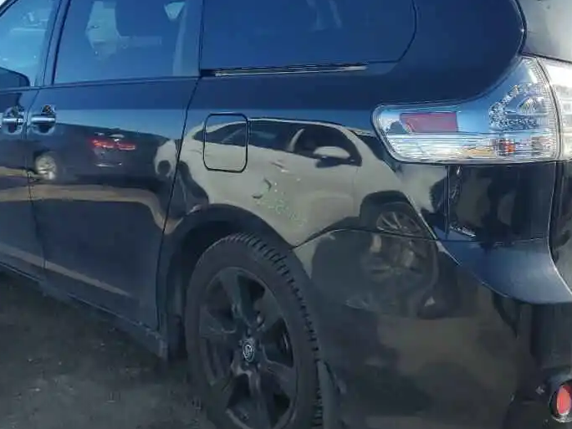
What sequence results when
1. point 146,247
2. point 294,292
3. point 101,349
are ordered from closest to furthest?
point 294,292, point 146,247, point 101,349

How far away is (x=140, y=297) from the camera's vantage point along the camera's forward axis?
353cm

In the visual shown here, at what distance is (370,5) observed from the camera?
2556mm

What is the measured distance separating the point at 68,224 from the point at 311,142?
1.79 meters

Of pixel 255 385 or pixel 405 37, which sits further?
pixel 255 385

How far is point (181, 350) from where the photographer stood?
136 inches

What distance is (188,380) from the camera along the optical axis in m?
3.88

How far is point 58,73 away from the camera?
4084 mm

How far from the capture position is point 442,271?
2.23m

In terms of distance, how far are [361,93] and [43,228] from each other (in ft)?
7.49

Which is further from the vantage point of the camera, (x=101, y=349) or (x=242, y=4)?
(x=101, y=349)

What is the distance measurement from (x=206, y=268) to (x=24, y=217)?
165cm

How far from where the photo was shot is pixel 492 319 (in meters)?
2.17

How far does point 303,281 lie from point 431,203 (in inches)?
23.3

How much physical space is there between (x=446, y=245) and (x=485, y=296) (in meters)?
0.17

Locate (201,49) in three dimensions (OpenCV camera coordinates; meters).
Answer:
(-0.32, -0.63, 3.20)

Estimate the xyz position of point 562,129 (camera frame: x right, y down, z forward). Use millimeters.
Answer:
(729, -225, 2153)

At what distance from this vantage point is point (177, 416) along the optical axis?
3.57 meters

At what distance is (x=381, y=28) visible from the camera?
2494 millimetres

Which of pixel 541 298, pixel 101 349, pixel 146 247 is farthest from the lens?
pixel 101 349

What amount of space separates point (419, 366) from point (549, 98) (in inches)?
32.6

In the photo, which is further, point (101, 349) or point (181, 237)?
point (101, 349)

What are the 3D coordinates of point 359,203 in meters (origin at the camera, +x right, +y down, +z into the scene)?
(0.21, -0.03, 2.42)
